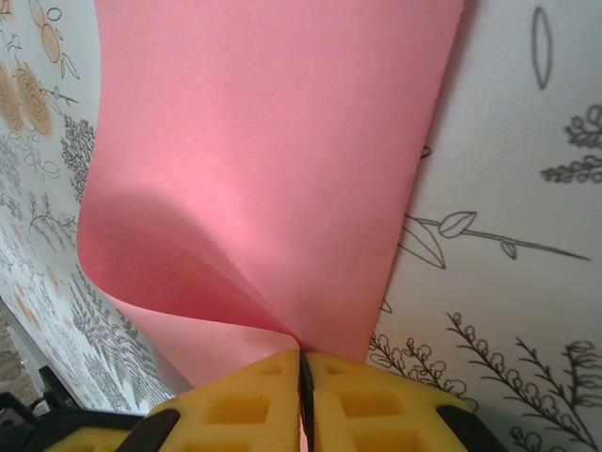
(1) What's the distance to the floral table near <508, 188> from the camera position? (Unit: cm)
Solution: around 4.9cm
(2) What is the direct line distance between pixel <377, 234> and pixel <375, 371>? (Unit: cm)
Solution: around 3.1cm
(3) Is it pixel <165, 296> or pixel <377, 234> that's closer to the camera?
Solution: pixel <377, 234>
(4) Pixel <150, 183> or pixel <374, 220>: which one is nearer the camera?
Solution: pixel <374, 220>
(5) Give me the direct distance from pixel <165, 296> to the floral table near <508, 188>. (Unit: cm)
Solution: around 9.7cm
